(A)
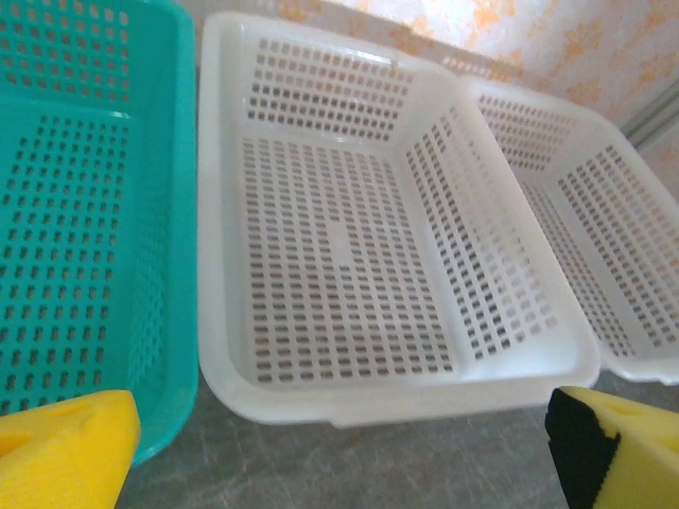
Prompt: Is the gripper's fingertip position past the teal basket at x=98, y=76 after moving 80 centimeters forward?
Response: yep

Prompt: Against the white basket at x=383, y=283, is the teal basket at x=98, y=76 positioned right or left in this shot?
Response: left

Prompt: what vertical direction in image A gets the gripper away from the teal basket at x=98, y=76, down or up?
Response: down

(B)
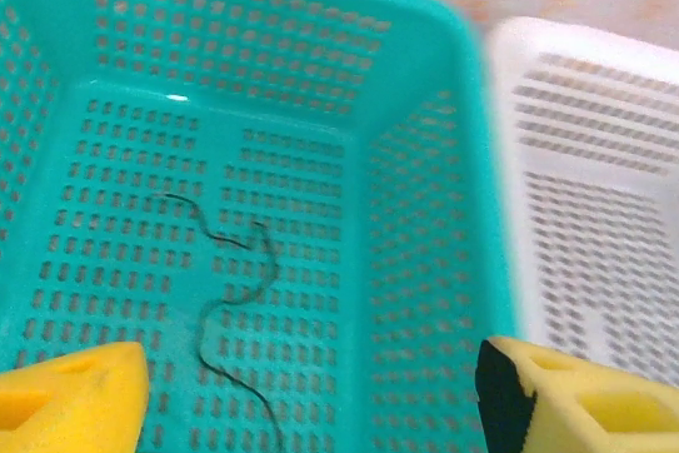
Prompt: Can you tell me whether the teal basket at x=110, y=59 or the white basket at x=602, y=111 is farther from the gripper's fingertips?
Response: the white basket

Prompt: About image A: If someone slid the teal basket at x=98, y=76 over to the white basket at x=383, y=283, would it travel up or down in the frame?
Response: down

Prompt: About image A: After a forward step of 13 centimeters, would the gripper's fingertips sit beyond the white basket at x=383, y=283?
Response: nope

